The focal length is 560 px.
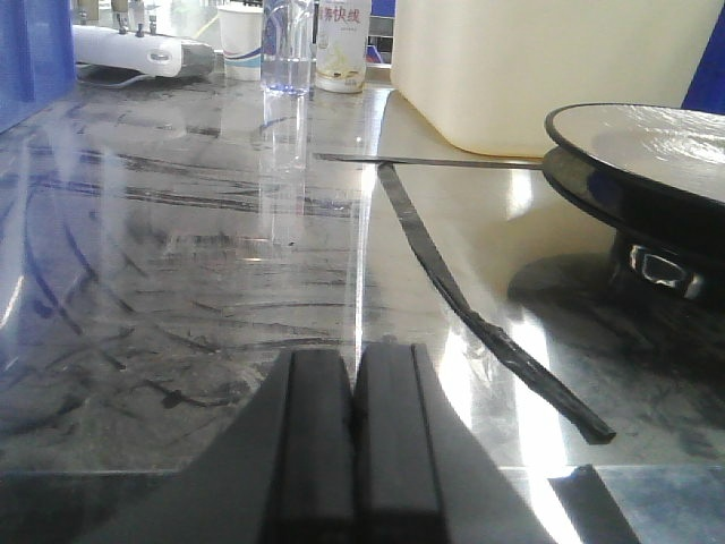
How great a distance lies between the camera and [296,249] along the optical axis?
32.1 cm

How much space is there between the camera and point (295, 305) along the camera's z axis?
26.8 centimetres

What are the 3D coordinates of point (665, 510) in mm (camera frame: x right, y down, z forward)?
(102, 86, 182)

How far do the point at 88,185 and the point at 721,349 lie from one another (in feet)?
1.243

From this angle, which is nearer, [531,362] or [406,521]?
[406,521]

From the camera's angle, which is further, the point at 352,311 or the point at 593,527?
the point at 352,311

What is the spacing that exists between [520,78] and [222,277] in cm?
32.5

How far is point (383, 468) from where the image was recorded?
0.245ft

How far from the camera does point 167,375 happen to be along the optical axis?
214mm

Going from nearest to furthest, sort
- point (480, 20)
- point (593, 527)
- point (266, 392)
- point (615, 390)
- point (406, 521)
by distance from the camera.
point (406, 521) < point (266, 392) < point (593, 527) < point (615, 390) < point (480, 20)

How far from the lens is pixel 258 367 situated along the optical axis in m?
0.224

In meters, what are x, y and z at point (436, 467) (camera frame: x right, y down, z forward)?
(0.011, 0.030, 0.075)

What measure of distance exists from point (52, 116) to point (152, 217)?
23.6 cm

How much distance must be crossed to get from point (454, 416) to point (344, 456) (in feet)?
0.061

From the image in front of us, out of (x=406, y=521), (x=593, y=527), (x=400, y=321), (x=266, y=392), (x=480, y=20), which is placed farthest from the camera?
(x=480, y=20)

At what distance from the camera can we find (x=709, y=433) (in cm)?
21.5

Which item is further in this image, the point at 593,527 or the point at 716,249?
the point at 716,249

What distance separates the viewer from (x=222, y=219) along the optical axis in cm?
34.8

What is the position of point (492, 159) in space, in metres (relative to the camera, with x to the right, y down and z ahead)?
(0.130, -0.082, 0.515)

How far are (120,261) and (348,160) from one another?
0.239 metres

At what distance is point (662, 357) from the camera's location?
25.7 centimetres

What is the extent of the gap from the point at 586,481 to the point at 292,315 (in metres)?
0.136

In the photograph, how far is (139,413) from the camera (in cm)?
19.6
